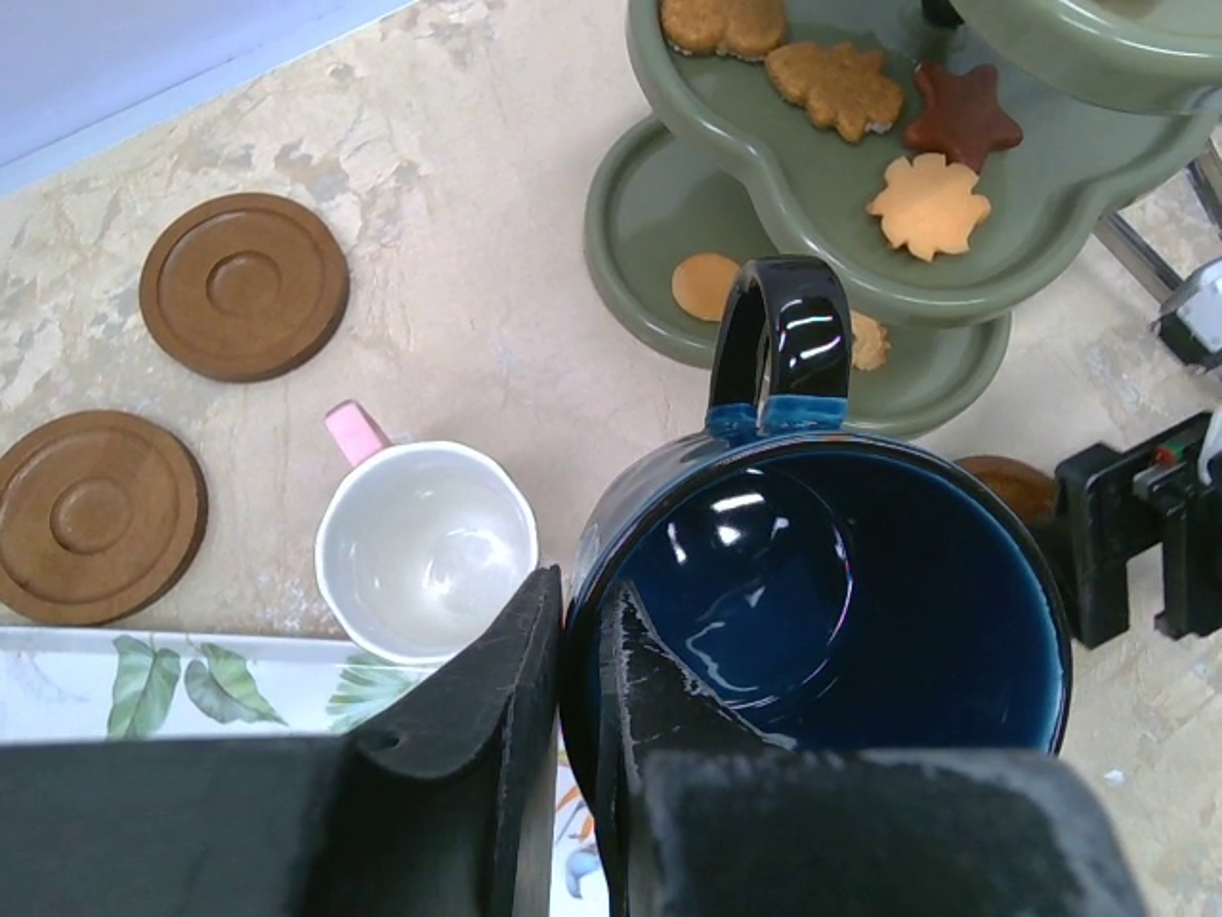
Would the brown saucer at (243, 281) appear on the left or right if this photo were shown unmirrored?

Left.

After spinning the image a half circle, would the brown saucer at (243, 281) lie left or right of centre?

Right.

